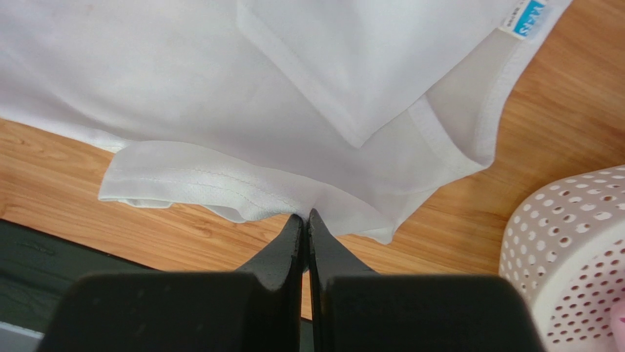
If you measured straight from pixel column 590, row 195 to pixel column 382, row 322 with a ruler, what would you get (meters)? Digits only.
0.24
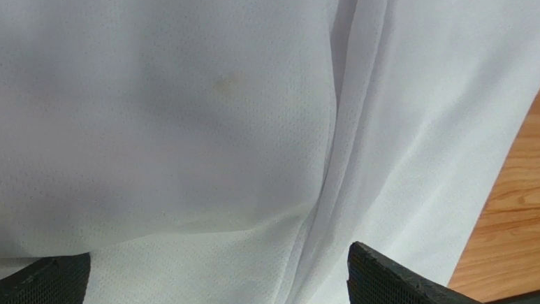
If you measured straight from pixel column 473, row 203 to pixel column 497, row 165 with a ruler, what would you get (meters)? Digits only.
0.02
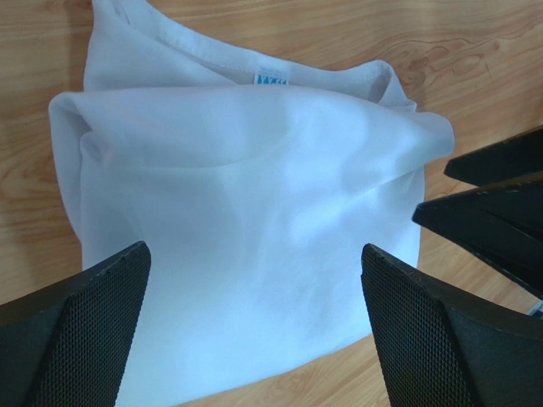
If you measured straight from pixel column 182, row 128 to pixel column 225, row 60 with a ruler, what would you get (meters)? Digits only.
0.07
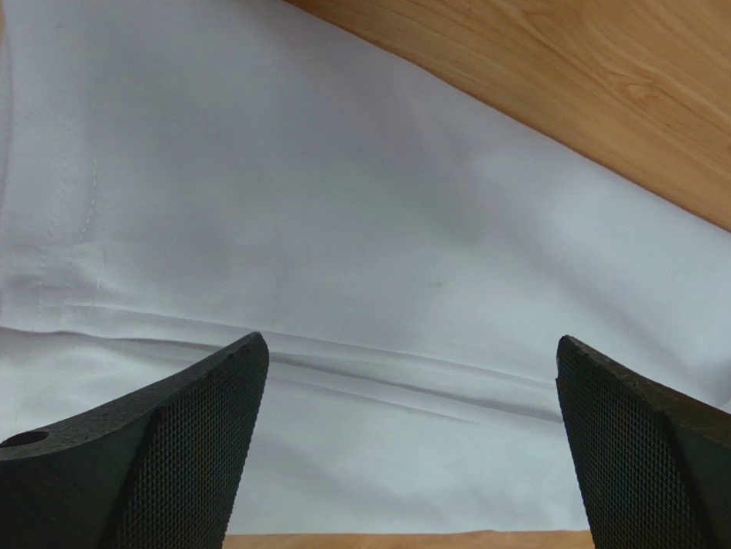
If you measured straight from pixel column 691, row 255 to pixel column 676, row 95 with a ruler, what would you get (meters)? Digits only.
0.09
